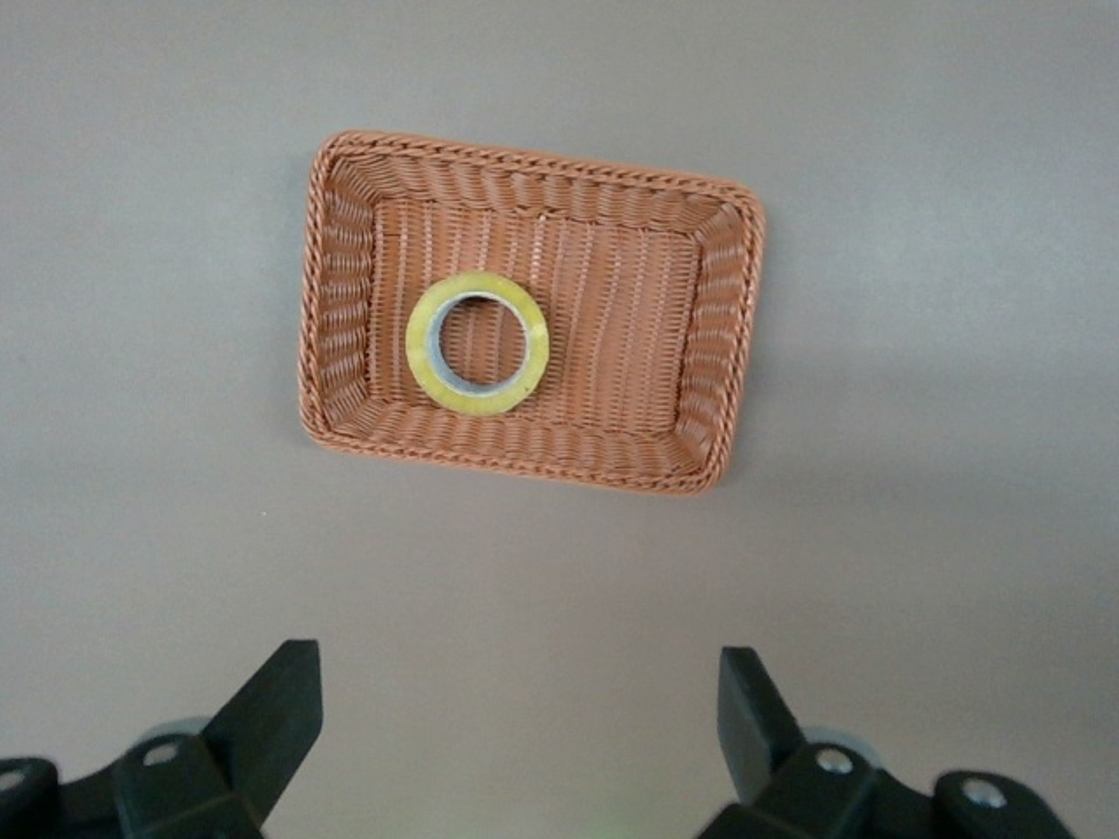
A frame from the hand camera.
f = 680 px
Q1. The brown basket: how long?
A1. 0.343 meters

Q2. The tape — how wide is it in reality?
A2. 0.112 meters

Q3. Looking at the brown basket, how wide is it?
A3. 0.244 meters

